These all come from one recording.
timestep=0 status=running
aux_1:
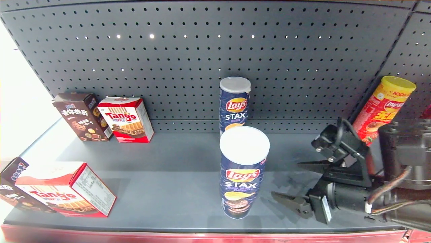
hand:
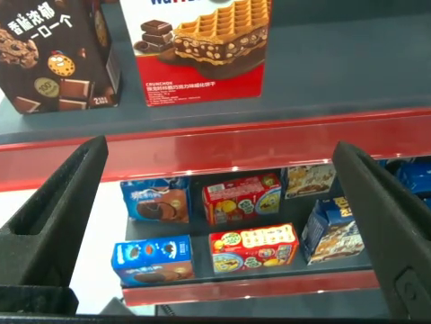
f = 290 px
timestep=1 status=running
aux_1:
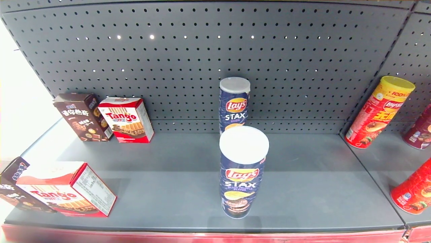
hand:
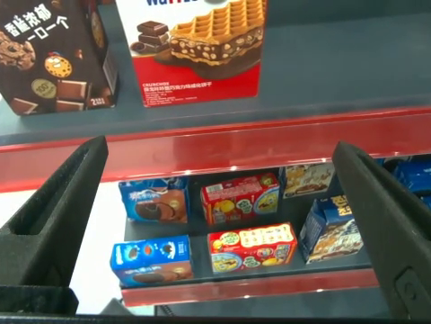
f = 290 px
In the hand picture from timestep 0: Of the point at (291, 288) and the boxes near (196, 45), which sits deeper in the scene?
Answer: The point at (291, 288)
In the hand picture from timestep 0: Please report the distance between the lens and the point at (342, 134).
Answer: 8.4 inches
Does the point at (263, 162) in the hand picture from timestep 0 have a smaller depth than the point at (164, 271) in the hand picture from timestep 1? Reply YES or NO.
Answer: YES
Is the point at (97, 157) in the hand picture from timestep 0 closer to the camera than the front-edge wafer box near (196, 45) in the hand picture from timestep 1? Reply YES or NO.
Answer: YES
